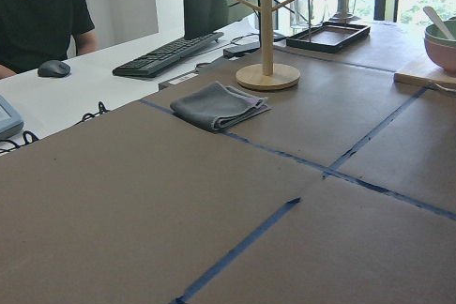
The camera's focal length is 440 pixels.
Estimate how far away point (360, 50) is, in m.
1.041
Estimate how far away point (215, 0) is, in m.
1.144
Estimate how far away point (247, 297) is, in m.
0.385
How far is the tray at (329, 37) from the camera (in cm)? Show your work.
Actual span ≈ 19.2 cm
Edges: (288, 37), (363, 37)
Apparent span = 363 - 288 = 75 px
Distance from the camera = focal length * actual span / apparent span = 440 * 19.2 / 75 = 112.6 cm
